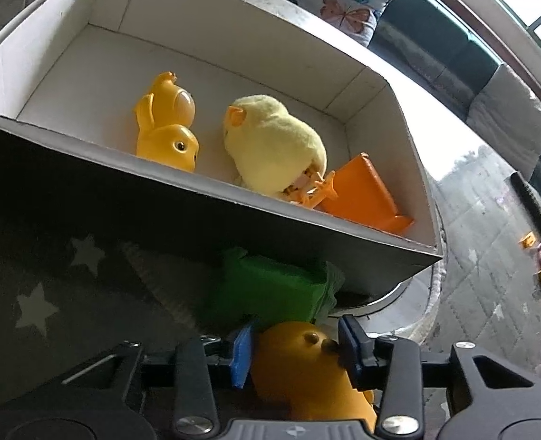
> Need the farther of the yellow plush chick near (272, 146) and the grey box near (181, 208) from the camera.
The yellow plush chick
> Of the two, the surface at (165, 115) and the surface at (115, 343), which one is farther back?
The surface at (165, 115)
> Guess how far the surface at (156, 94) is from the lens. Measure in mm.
194 millimeters
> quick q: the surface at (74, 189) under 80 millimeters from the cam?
No
